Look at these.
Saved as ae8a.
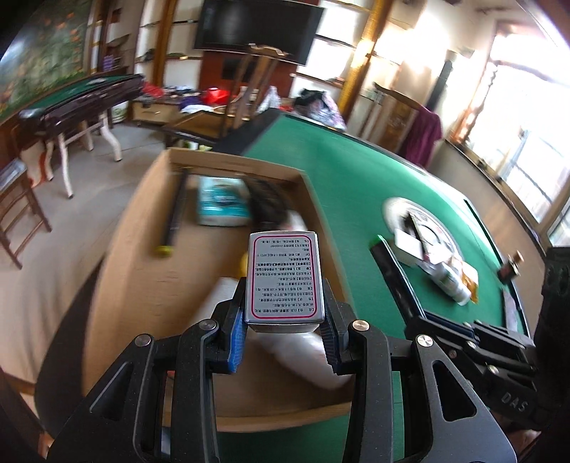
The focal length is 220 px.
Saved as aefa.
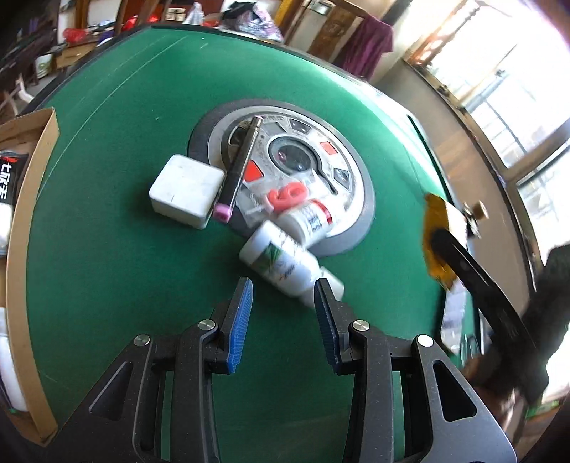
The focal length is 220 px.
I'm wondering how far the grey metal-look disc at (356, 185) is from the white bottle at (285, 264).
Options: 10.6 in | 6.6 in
6.6 in
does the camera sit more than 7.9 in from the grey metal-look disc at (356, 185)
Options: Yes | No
Yes
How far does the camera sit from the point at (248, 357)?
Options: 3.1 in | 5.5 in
5.5 in
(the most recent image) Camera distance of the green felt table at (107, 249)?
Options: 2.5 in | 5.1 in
5.1 in
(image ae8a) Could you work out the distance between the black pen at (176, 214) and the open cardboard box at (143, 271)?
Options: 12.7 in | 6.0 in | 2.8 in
2.8 in
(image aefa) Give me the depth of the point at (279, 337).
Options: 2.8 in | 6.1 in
6.1 in
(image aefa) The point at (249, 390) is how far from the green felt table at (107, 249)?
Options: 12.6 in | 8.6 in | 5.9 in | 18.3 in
5.9 in
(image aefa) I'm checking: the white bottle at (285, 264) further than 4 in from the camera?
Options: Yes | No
Yes
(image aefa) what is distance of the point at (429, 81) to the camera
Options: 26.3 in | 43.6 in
43.6 in
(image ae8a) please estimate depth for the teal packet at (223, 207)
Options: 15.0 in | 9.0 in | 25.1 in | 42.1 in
9.0 in
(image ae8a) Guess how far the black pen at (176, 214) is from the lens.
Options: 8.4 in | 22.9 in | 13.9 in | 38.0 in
8.4 in
